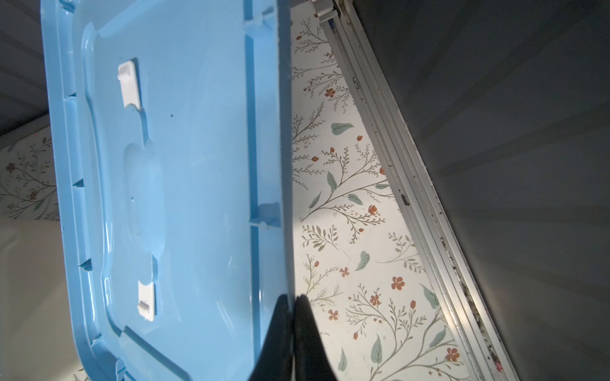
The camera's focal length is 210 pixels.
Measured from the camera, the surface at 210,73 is 10.4 cm away.
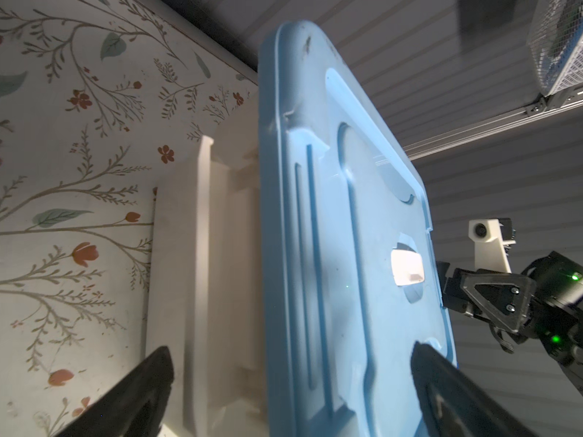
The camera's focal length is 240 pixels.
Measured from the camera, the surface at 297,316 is 7.8 cm away.
